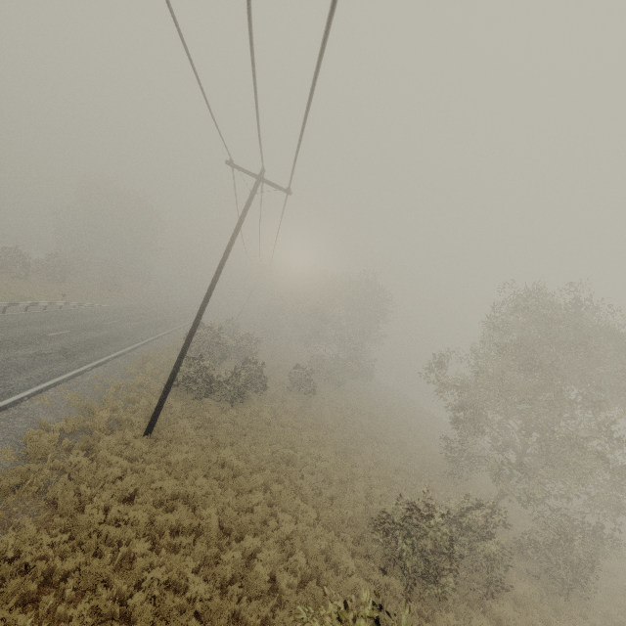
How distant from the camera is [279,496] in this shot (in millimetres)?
12234

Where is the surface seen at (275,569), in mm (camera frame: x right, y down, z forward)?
(-1075, 7332, 8938)

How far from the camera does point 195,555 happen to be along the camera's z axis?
8.55m

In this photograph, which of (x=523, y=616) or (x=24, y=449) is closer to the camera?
(x=24, y=449)

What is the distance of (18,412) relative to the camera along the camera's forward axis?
11.5 metres

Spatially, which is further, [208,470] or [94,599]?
[208,470]

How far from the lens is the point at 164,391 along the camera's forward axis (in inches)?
515

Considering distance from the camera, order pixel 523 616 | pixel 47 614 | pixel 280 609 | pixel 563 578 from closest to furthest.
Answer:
pixel 47 614 → pixel 280 609 → pixel 523 616 → pixel 563 578

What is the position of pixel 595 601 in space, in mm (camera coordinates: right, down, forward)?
(12544, 12805, 13914)

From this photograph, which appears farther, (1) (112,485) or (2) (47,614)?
(1) (112,485)

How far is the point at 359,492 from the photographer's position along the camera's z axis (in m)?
15.3

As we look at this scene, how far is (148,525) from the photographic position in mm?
8562

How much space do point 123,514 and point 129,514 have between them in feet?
0.70

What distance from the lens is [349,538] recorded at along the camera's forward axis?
11.4 metres

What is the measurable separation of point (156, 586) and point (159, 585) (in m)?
0.74

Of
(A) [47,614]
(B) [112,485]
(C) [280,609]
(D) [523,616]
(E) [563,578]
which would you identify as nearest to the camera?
(A) [47,614]

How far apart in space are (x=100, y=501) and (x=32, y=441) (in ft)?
11.7

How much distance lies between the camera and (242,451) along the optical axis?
14.5 metres
